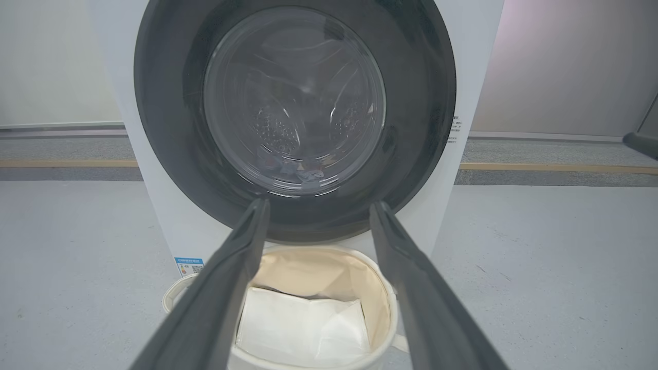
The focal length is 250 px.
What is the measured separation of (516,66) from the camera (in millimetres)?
1205

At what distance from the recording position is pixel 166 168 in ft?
1.407

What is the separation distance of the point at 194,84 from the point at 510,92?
4.838ft

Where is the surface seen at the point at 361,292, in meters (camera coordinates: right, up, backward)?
(0.075, -0.247, -0.553)

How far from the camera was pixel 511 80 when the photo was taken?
1.241 meters

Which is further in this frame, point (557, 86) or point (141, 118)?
point (557, 86)

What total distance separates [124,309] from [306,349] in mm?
516

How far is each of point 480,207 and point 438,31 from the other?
2.972 feet

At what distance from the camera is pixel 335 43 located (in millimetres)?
372

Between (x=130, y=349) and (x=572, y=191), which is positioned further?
(x=572, y=191)

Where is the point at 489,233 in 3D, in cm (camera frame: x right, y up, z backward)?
(57.9, -19.2, -89.1)

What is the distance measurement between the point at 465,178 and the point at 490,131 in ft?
1.298

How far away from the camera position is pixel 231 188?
46.4cm

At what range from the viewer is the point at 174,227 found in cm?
54.7

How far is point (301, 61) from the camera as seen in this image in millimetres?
399

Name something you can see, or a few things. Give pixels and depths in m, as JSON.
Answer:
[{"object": "washing machine door", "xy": [294, 103], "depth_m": 0.446}, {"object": "clothes", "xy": [297, 172], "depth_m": 0.510}, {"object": "basket", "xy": [383, 303], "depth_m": 0.435}, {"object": "white sheet", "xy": [303, 329], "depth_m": 0.521}]

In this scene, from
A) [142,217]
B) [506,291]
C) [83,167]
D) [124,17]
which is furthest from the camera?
[83,167]

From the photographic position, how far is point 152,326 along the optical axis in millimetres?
585
